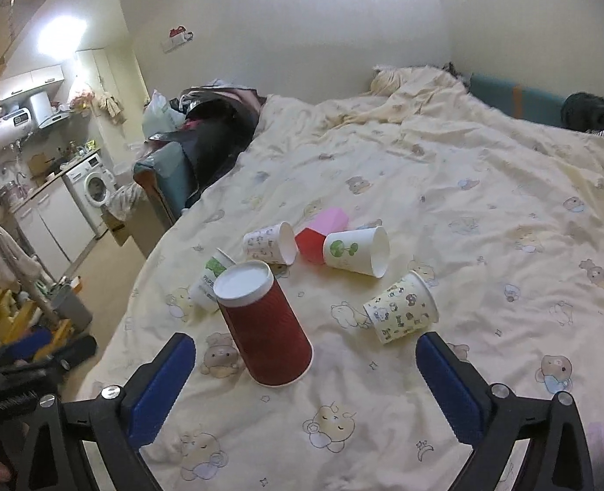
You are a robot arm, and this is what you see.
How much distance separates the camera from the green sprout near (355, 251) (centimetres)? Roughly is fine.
36 centimetres
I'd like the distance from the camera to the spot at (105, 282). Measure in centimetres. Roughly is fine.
154 centimetres
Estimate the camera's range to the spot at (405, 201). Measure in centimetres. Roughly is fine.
49 centimetres
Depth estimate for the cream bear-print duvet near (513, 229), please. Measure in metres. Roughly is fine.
0.36 metres
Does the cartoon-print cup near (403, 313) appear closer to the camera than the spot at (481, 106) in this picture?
yep
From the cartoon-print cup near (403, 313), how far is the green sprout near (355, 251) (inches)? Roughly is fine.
5 inches
